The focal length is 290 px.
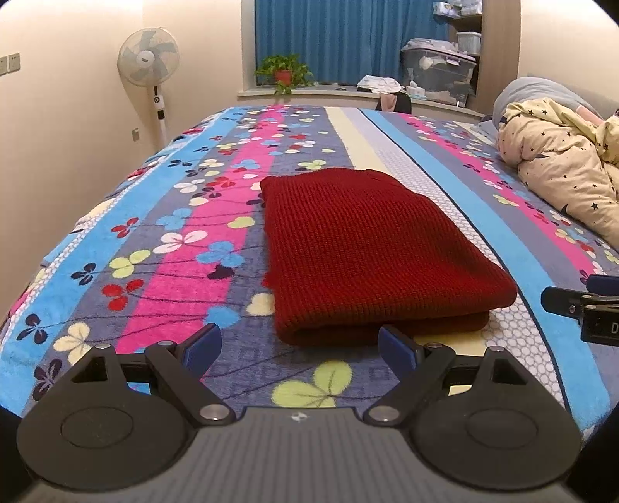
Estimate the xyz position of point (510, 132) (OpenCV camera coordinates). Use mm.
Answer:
(716, -433, 717)

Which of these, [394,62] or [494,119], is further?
[394,62]

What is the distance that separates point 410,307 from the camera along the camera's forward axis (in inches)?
9.83

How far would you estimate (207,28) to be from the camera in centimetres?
149.1

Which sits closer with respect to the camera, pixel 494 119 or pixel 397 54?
pixel 494 119

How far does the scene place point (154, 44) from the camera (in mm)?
1292

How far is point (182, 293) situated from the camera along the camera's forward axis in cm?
33.5

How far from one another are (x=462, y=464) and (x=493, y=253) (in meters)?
0.476

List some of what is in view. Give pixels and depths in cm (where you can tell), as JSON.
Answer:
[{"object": "bed", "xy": [154, 271], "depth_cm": 36.6}, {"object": "folded red knit garment", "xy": [371, 252], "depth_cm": 28.9}, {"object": "star-print quilt", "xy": [560, 170]}]

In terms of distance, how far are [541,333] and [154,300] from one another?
19.99 inches

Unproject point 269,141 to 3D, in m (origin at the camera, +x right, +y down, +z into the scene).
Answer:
(-0.103, -0.385, 0.885)

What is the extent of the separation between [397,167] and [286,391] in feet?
2.159

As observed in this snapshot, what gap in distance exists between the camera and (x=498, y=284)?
10.38 inches

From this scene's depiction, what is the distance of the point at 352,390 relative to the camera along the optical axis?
0.241 meters

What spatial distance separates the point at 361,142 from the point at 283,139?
261mm

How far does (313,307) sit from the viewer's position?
0.248 meters

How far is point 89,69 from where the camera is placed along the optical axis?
1074mm

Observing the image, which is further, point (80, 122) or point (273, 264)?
point (80, 122)
